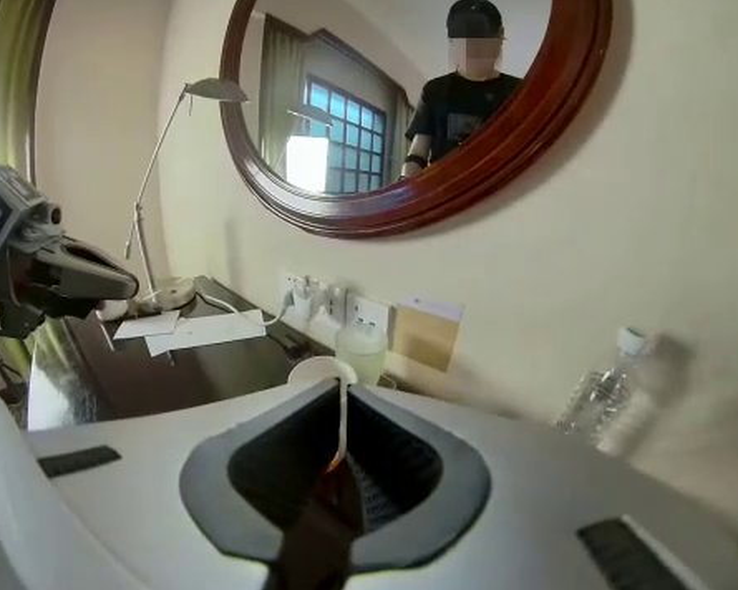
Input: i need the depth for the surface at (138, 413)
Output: about 29.2 cm
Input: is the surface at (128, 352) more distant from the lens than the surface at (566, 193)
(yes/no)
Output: yes
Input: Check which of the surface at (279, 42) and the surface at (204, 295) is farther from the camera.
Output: the surface at (204, 295)
